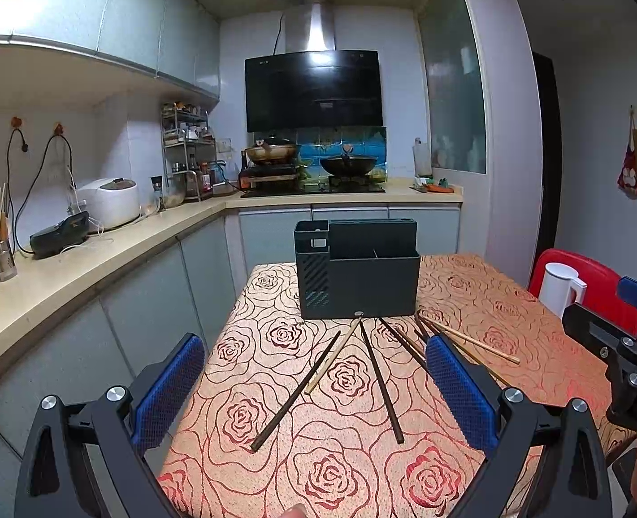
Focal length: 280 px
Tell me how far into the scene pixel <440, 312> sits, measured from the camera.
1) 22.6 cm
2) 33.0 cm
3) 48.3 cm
3
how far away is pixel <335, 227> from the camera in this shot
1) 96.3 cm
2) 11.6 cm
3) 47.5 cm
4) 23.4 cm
3
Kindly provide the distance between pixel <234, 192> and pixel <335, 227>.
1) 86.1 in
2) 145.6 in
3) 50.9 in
3
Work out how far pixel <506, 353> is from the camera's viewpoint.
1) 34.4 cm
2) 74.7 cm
1
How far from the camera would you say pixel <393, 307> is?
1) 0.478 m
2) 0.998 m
1
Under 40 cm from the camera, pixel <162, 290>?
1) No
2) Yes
1
